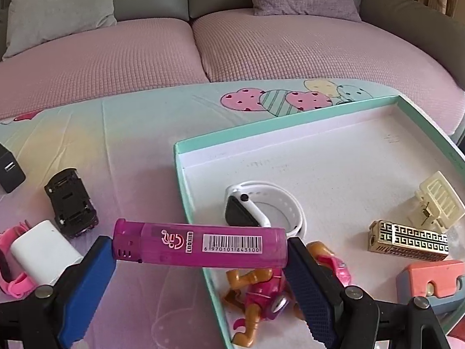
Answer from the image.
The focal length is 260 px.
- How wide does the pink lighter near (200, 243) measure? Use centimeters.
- 1.8 cm.
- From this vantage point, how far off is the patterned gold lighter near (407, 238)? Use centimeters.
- 14.4 cm.
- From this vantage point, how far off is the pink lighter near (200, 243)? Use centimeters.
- 11.0 cm.
